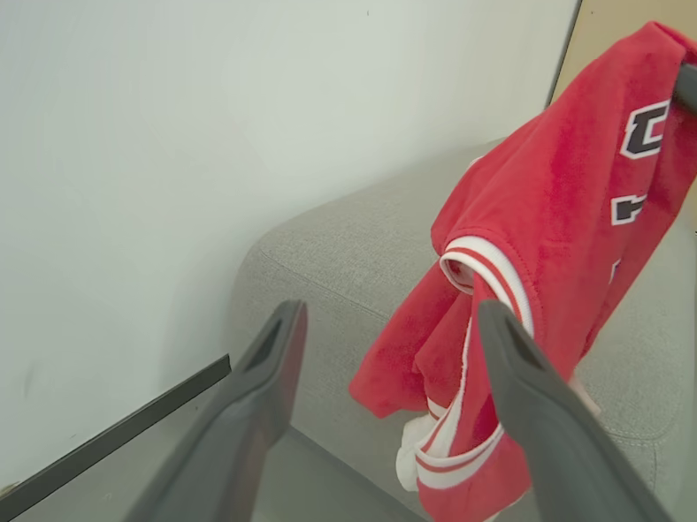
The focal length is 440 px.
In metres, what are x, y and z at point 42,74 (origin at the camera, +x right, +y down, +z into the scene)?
(-0.265, -0.162, 0.391)

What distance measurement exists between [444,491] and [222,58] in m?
0.501

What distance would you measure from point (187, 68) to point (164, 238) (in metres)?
0.206

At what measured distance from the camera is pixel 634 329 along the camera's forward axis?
1.362ft

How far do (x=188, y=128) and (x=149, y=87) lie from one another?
65 millimetres

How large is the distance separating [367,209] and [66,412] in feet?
1.486

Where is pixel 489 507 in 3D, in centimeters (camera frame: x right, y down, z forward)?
(7.5, 13.3, 22.4)

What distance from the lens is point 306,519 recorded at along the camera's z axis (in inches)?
22.47

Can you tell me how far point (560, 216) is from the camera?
194 mm

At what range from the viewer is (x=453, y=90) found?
936mm

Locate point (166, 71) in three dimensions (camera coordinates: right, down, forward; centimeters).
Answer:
(-19.2, -20.1, 47.2)

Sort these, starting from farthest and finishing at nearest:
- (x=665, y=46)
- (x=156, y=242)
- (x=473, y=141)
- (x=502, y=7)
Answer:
(x=473, y=141)
(x=502, y=7)
(x=156, y=242)
(x=665, y=46)

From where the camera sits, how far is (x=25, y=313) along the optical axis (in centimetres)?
47.1

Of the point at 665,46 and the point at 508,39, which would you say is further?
the point at 508,39

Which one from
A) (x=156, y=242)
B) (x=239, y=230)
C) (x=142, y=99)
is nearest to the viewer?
(x=142, y=99)

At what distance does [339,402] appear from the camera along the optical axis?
0.474 meters

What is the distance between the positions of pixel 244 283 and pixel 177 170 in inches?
6.16

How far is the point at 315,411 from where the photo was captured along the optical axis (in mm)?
502

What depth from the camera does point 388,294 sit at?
454 millimetres

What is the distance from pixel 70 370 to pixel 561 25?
5.004 ft

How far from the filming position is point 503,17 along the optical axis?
3.163 ft

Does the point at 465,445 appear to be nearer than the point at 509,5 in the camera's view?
Yes

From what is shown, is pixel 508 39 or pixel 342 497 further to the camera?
pixel 508 39
